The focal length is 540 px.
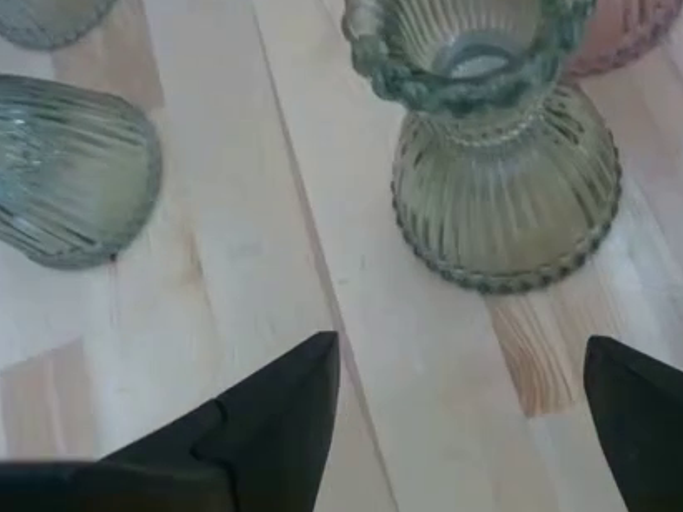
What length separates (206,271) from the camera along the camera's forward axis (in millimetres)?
195

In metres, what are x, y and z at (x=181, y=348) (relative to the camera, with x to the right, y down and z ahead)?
(-0.054, 0.032, 0.192)

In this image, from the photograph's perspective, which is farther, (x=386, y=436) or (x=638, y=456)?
(x=386, y=436)

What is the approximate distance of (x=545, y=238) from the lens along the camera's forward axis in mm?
142

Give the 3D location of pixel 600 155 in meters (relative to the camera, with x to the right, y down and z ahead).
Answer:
(0.072, -0.028, 0.142)

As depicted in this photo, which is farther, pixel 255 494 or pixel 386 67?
pixel 386 67

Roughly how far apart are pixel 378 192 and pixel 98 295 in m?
0.111

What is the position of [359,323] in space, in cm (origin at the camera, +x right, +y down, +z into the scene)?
(0.6, 2.1, 17.0)

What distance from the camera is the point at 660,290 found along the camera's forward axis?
0.460ft

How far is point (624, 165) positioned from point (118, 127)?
0.173 meters

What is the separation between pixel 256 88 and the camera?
0.203 m

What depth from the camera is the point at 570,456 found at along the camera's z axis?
5.54 inches

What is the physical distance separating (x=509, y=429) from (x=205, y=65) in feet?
0.557

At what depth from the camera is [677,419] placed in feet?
0.215

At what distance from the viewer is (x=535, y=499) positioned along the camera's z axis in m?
0.142

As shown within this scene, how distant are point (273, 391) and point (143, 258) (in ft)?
0.465

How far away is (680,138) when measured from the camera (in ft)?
0.477

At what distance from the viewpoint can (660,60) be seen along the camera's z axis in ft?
0.498

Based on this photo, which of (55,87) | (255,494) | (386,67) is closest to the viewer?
(255,494)

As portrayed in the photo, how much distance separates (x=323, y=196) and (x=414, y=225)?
39mm

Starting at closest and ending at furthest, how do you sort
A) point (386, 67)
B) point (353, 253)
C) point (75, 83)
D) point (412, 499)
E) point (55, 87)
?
point (386, 67), point (412, 499), point (353, 253), point (55, 87), point (75, 83)

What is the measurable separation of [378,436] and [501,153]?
91 mm
